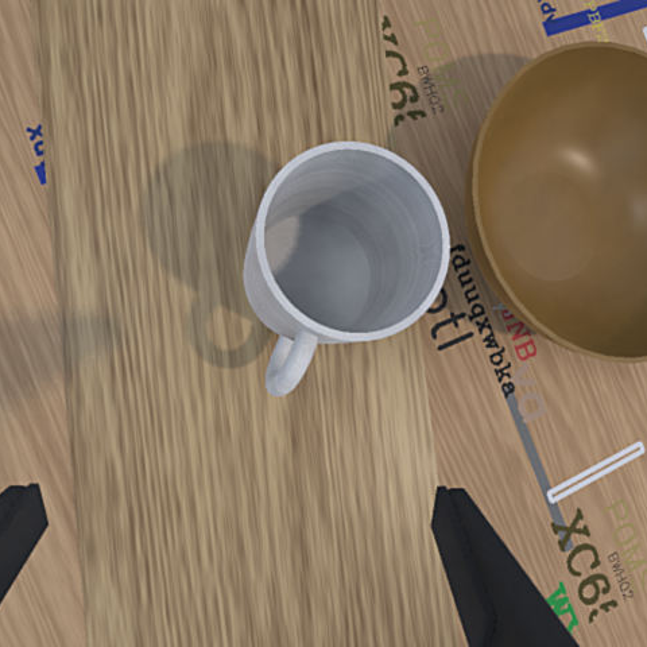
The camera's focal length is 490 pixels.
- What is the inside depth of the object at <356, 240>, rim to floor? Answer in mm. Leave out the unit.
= 90
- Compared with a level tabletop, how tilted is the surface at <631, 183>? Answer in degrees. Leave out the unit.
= 41
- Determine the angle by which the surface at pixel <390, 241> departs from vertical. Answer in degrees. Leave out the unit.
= 1
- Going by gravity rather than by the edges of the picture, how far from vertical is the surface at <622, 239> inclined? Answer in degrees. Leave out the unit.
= 57
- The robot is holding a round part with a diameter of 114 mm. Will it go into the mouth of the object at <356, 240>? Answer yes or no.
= No
